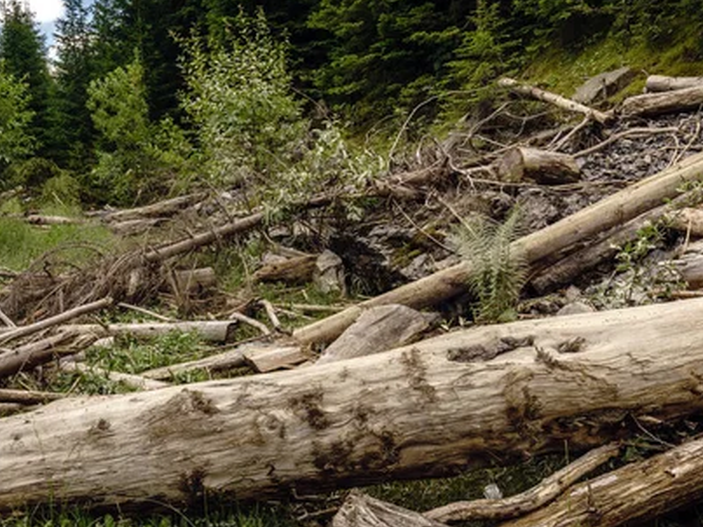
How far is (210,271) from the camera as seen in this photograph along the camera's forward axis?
6236 millimetres

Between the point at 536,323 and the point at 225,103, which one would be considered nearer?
the point at 536,323

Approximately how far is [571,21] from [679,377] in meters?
10.9

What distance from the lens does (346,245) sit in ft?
21.2

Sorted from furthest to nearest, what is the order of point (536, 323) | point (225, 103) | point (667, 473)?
point (225, 103) > point (536, 323) > point (667, 473)

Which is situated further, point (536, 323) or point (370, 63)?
point (370, 63)

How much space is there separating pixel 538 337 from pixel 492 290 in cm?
145

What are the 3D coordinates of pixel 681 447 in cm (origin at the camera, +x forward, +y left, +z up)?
(256, -131, -73)

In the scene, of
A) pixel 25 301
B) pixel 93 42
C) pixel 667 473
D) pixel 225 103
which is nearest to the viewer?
pixel 667 473

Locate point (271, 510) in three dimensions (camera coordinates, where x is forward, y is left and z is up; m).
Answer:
(2.68, 0.36, -1.11)

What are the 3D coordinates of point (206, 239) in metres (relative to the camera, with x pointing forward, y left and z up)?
(6.67, 1.65, 0.27)

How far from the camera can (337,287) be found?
6.03m

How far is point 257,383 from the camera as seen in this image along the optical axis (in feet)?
8.92

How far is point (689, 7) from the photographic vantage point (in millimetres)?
8470

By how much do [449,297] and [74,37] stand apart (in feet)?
108

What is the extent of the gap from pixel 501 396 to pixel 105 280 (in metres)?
4.14

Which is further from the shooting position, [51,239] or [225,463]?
[51,239]

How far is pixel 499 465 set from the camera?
2.68 m

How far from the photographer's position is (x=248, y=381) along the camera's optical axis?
9.00 ft

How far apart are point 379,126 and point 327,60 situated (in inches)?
206

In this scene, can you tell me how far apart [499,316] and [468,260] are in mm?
499

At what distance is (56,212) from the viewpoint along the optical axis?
1469 cm

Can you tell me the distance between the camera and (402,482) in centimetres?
277
